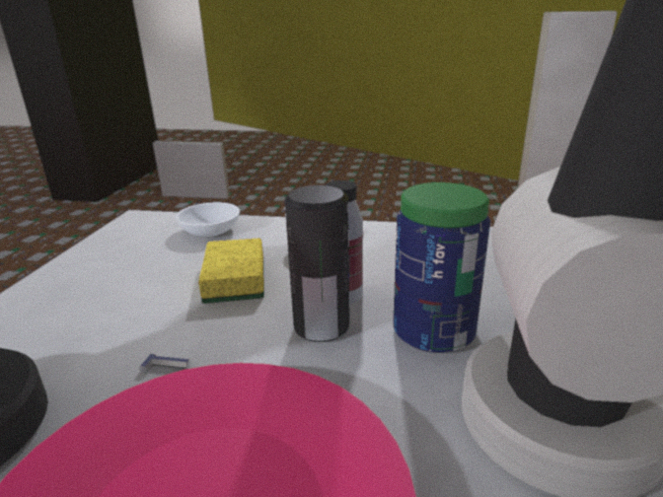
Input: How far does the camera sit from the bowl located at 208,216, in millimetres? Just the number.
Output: 695
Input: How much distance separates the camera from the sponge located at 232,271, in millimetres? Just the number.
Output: 505
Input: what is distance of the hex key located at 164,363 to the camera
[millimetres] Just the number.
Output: 408
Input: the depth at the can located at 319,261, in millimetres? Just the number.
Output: 395
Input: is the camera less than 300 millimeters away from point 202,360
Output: no
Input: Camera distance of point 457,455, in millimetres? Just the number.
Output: 319
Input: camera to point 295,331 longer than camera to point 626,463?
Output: yes
